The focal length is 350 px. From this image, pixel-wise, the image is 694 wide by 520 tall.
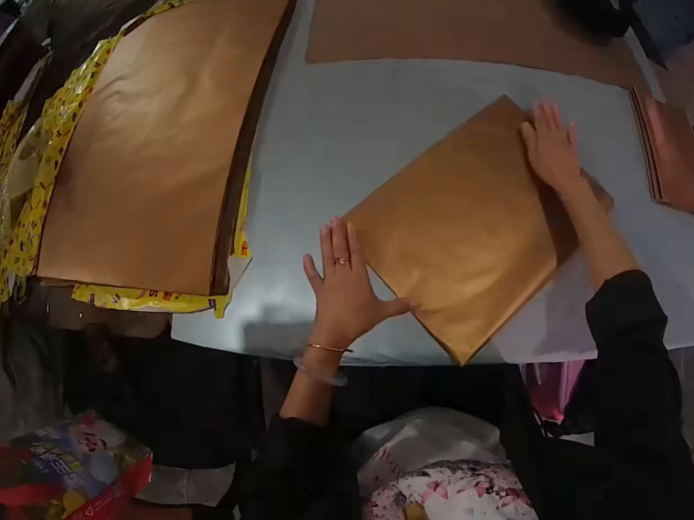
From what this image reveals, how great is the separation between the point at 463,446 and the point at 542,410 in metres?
0.504

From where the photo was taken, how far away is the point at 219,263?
1.517 ft

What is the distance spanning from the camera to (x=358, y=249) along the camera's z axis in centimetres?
44.5

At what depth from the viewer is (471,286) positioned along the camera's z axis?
0.420 metres

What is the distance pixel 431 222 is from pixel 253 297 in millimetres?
257

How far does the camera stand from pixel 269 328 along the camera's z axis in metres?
0.445

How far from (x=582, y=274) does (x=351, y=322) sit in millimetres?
331

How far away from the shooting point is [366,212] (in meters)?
0.457

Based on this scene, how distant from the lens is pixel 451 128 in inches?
18.71

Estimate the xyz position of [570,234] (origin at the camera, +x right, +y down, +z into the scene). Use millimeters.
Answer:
(316, -42, 419)

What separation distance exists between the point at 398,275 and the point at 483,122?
0.900ft

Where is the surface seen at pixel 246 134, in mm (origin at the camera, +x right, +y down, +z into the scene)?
(-160, -197, 503)

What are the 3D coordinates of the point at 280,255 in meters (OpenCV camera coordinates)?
(-0.090, -0.007, 0.461)

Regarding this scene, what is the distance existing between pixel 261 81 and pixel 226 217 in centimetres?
24.6

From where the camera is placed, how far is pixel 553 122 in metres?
0.437

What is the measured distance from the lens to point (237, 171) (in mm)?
491

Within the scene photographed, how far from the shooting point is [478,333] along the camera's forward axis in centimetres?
41.3

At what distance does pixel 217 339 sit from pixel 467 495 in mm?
372
